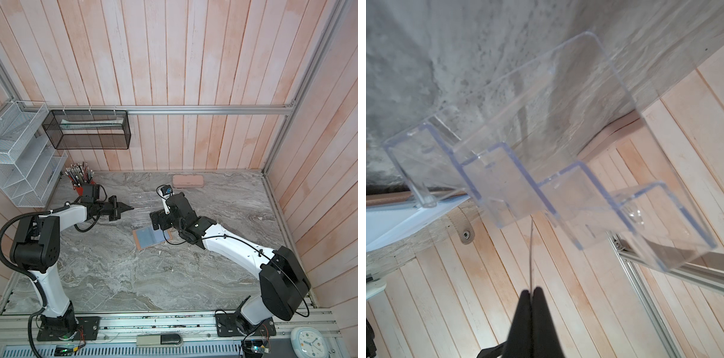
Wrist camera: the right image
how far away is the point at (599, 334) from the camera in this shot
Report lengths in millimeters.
792 mm

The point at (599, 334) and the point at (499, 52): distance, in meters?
0.974 m

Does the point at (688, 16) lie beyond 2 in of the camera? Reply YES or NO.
YES

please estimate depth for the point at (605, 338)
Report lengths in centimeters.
79.3 cm

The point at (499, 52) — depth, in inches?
2.8 in

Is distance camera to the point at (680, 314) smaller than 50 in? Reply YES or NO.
YES

